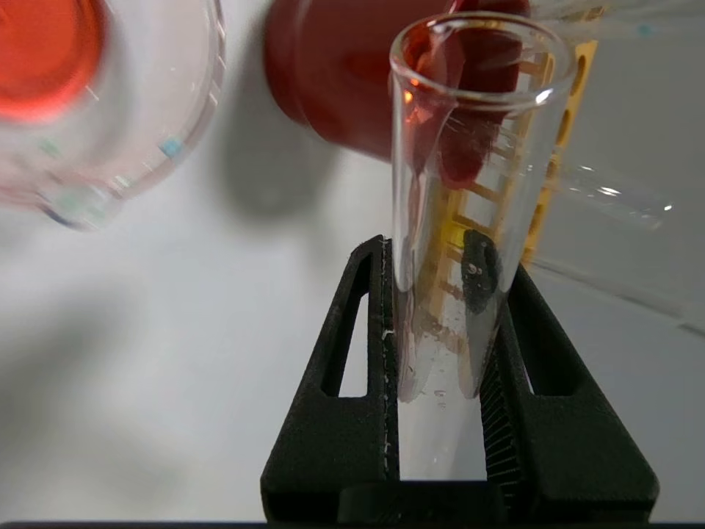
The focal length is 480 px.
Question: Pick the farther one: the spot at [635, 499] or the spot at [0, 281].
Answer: spot at [0, 281]

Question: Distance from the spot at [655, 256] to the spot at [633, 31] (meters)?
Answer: 0.208

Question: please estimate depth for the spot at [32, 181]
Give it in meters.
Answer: 0.161

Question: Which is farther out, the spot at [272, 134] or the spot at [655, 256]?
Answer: spot at [655, 256]

